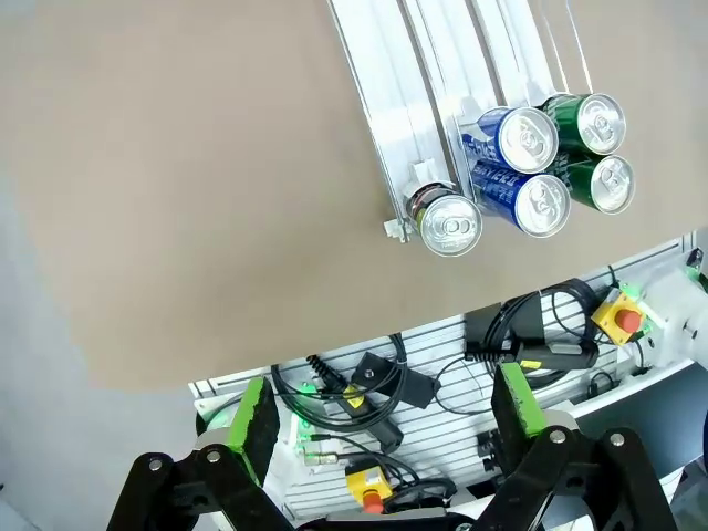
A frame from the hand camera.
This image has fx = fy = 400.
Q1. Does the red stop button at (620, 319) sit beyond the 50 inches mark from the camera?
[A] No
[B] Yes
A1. [A] No

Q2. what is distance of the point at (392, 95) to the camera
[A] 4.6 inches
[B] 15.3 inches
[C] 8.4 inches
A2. [B] 15.3 inches

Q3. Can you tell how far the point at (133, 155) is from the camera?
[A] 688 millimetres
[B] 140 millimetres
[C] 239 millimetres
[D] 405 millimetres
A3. [D] 405 millimetres

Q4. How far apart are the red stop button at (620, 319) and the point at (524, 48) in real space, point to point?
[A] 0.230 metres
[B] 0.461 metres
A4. [B] 0.461 metres

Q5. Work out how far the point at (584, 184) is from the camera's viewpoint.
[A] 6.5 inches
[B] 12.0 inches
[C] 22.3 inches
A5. [B] 12.0 inches

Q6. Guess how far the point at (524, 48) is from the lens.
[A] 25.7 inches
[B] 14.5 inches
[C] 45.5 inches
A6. [B] 14.5 inches

